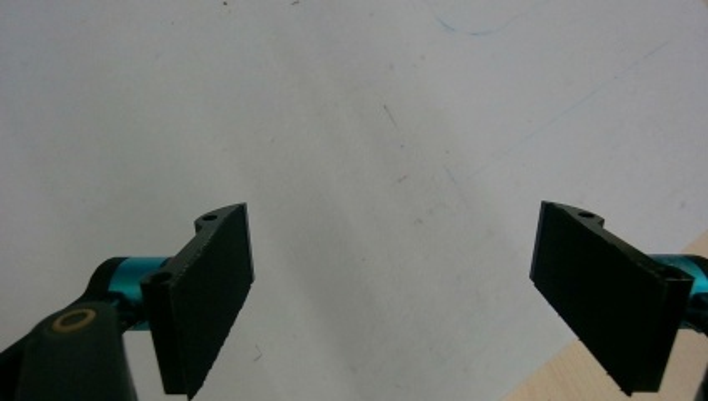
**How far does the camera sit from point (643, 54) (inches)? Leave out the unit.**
10.2

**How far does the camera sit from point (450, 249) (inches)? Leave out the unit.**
8.7

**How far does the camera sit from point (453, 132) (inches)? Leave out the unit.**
9.0

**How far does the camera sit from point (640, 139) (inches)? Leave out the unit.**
9.9

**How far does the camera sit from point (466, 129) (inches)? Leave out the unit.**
9.1

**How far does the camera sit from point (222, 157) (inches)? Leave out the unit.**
8.1

